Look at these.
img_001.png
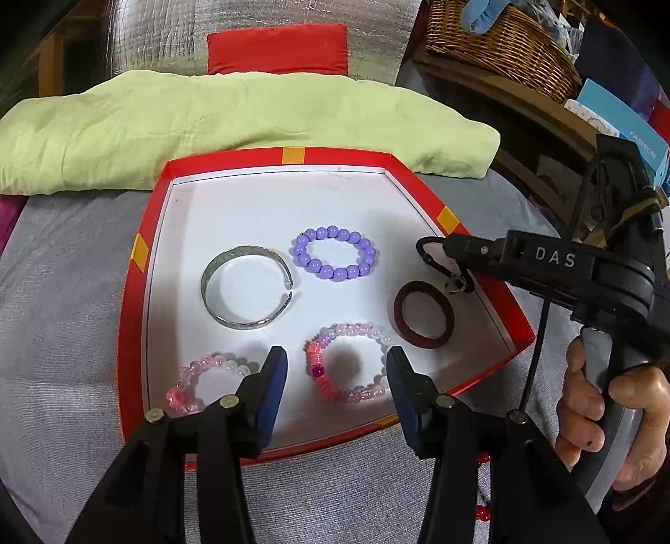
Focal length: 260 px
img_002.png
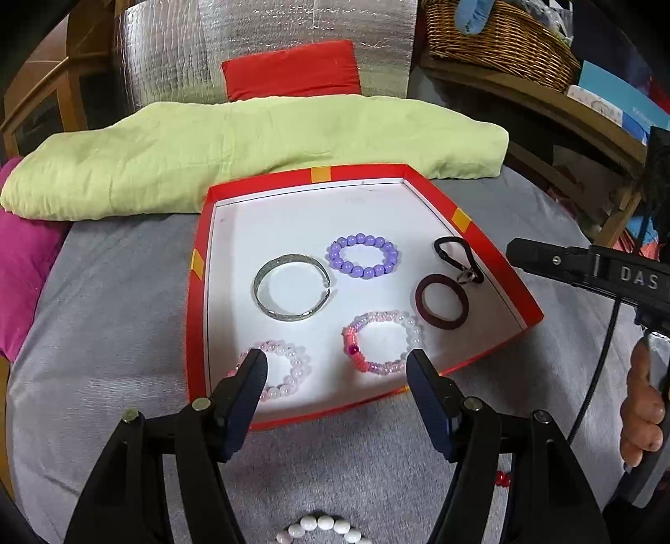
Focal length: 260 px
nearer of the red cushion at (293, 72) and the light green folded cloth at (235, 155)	the light green folded cloth
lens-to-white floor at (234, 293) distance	20.3 centimeters
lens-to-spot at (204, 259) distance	21.3 centimeters
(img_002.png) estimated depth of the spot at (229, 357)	16.7 centimeters
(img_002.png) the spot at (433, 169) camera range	33.3 centimeters
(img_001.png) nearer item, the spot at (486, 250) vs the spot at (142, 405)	the spot at (142, 405)
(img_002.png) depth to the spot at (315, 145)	29.3 centimeters
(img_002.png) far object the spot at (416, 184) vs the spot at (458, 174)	the spot at (458, 174)
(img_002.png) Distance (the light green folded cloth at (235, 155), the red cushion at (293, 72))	55.3 centimeters
